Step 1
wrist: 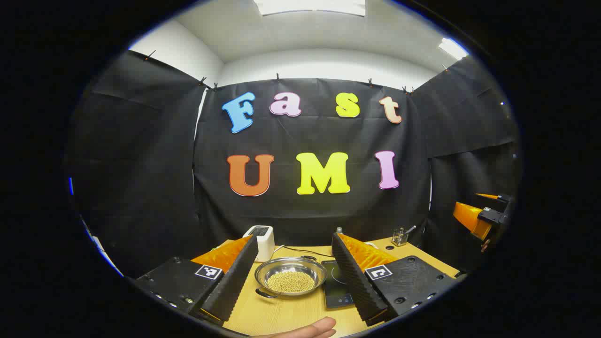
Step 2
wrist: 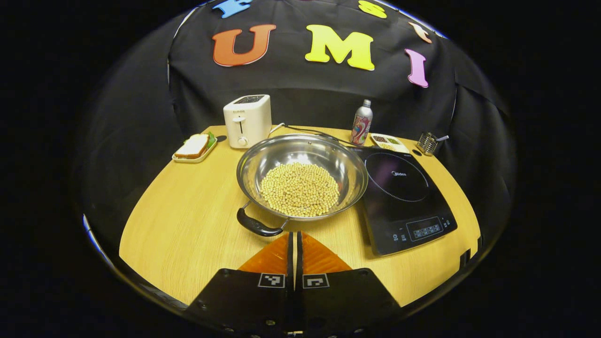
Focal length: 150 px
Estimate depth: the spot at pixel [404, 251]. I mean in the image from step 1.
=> ~52.7 cm
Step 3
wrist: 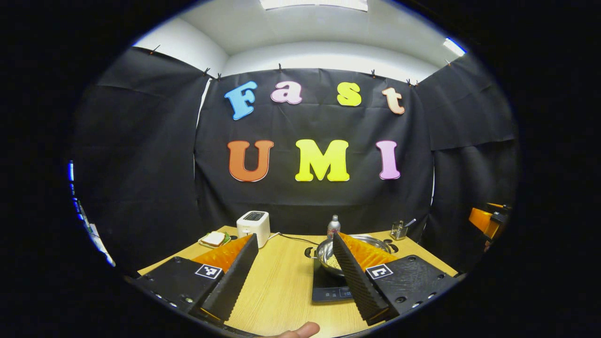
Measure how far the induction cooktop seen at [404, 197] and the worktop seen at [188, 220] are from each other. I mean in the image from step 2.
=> ~47.7 cm
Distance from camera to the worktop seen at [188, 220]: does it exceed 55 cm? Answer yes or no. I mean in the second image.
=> no
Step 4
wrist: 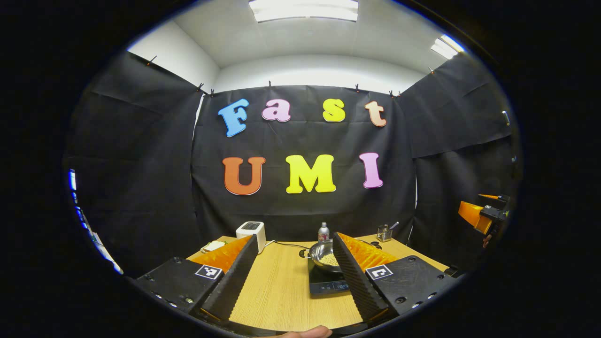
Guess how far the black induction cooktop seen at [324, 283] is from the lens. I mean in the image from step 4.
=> ~37.7 cm
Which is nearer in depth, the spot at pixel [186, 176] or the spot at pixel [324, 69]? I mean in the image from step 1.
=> the spot at pixel [186, 176]
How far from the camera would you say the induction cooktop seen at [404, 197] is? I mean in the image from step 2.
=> ~26.9 cm
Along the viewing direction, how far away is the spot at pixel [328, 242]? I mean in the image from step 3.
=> ~46.8 cm
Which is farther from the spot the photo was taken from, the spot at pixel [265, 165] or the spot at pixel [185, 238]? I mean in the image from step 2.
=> the spot at pixel [265, 165]
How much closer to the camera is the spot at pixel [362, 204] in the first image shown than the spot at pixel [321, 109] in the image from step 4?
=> 22.0 cm
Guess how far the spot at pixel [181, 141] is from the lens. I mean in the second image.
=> ~64.1 cm
